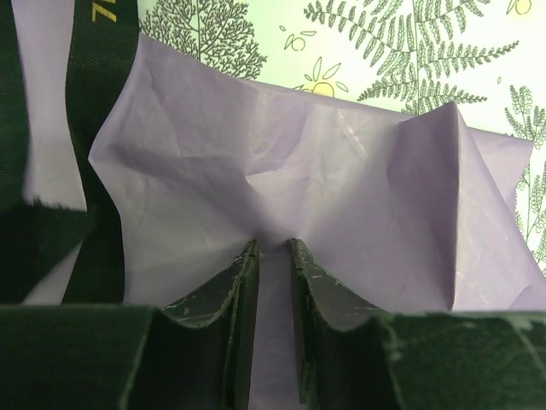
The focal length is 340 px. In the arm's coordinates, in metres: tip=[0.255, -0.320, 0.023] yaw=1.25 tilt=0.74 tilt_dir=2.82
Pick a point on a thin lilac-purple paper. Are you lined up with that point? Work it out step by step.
Thin lilac-purple paper: at (211, 161)
Where the gripper would land if lowered straight down: (273, 250)
Gap right in the image ~ -0.026 m
Gap up in the image ~ 0.039 m
Image right, in the arm's axes = (cos(yaw), sin(yaw)) = (cos(1.25), sin(1.25)) = (0.315, 0.949)
Image up, in the arm's axes = (-sin(yaw), cos(yaw)) = (-0.949, 0.315)
Move = gap right * image right + gap up * image up = -0.026 * (0.315, 0.949) + 0.039 * (-0.949, 0.315) = (-0.045, -0.012) m
New position = tip + move = (0.255, -0.320) + (-0.045, -0.012) = (0.210, -0.332) m
Length of the move = sqrt((-0.045)**2 + (-0.012)**2) = 0.047 m
Lined up (within 0.02 m)? 0.047 >= 0.02, so no
